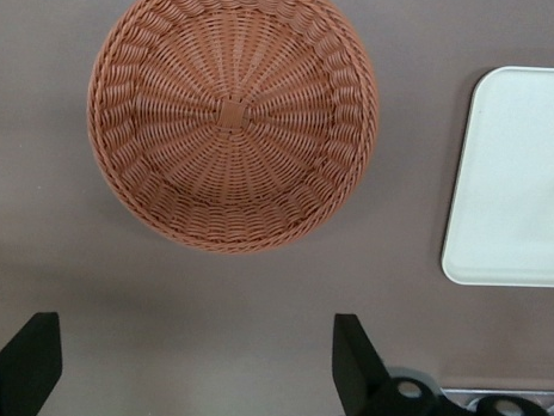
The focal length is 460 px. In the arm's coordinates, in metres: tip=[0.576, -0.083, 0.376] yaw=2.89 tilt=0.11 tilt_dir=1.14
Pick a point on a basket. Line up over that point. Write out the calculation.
Basket: pixel (232, 106)
Spot straight below the gripper: (227, 131)
Gap right in the image ≈ 0.005 m
Gap up in the image ≈ 0.027 m
Image right, in the arm's axes = (cos(yaw), sin(yaw)) = (cos(2.89), sin(2.89)) = (-0.969, 0.249)
Image up, in the arm's axes = (-sin(yaw), cos(yaw)) = (-0.249, -0.969)
Move = gap right × image right + gap up × image up = 0.005 × (-0.969, 0.249) + 0.027 × (-0.249, -0.969) = (-0.012, -0.025) m
New position = tip + move = (0.576, -0.083) + (-0.012, -0.025) = (0.564, -0.108) m
Distance to move = √((-0.012)² + (-0.025)²) = 0.028 m
Lined up already (within 0.02 m)? 0.028 ≥ 0.02, so no
